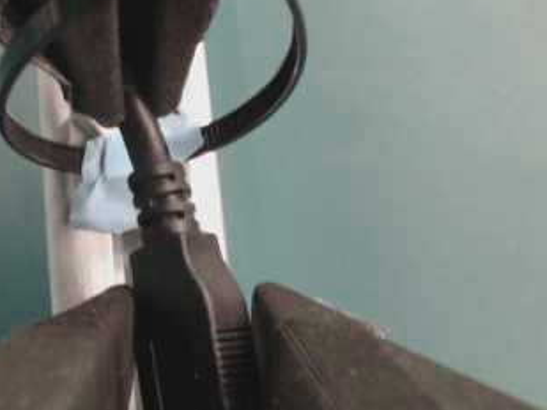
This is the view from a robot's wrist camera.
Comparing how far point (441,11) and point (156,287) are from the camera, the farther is point (441,11).
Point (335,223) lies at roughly 221mm from the camera.
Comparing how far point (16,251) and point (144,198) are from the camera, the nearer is point (144,198).
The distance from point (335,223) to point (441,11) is 52mm.
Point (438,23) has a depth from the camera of 238mm.
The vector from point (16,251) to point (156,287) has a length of 63mm.
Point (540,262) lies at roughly 224mm from the camera.
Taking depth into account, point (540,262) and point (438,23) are 54mm apart.
